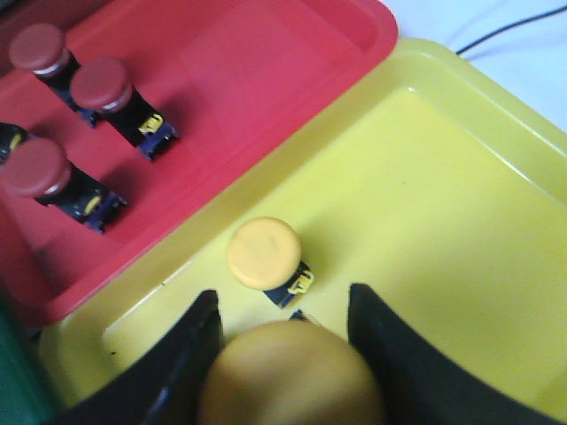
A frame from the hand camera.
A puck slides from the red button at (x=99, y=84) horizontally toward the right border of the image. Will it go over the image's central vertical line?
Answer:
Yes
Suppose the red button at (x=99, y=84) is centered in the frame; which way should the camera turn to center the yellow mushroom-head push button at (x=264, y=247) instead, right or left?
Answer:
Right
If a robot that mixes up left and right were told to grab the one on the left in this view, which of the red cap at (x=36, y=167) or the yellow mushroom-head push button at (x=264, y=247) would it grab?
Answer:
The yellow mushroom-head push button
